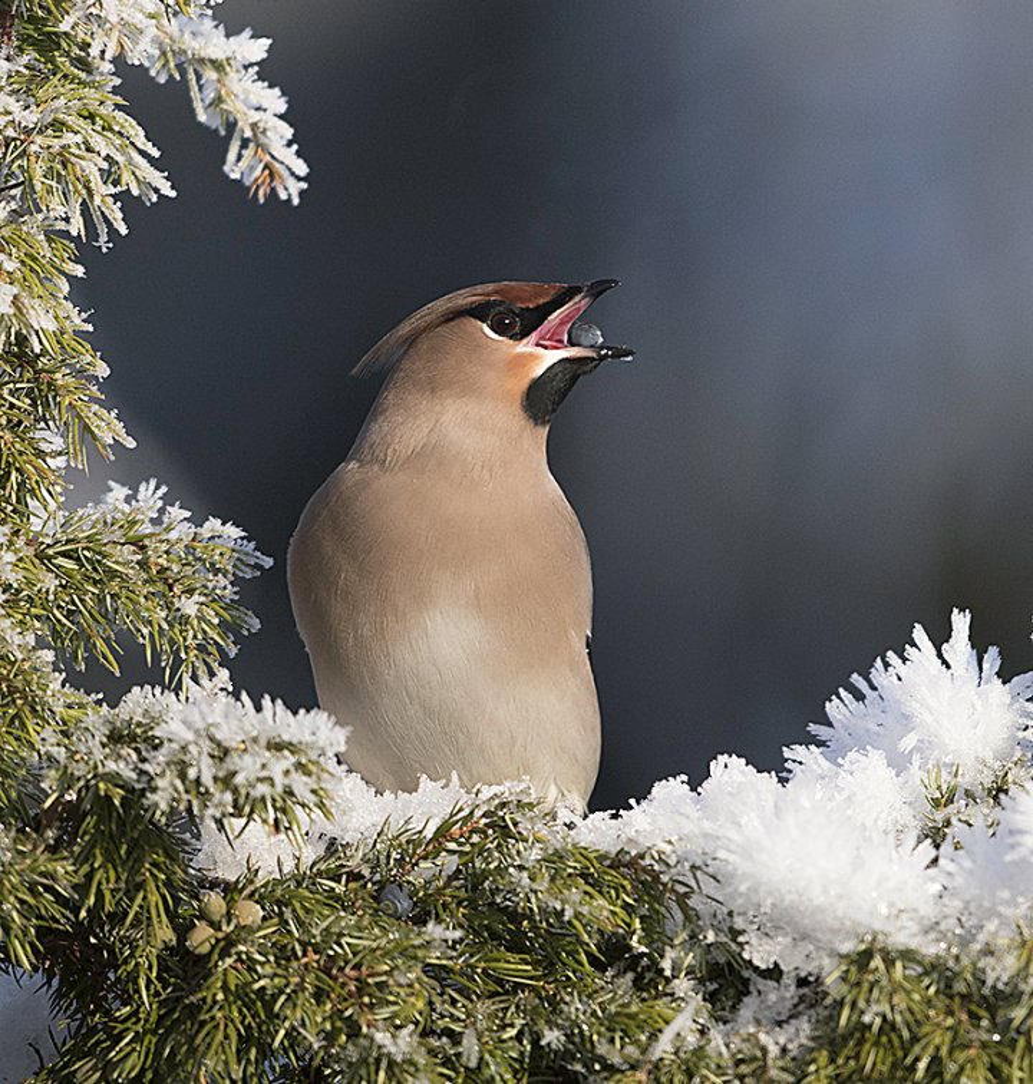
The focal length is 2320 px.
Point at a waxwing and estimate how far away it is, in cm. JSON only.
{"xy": [459, 555], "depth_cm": 52.1}
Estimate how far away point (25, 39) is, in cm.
41.0
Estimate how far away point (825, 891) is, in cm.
36.4
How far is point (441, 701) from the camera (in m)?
0.516
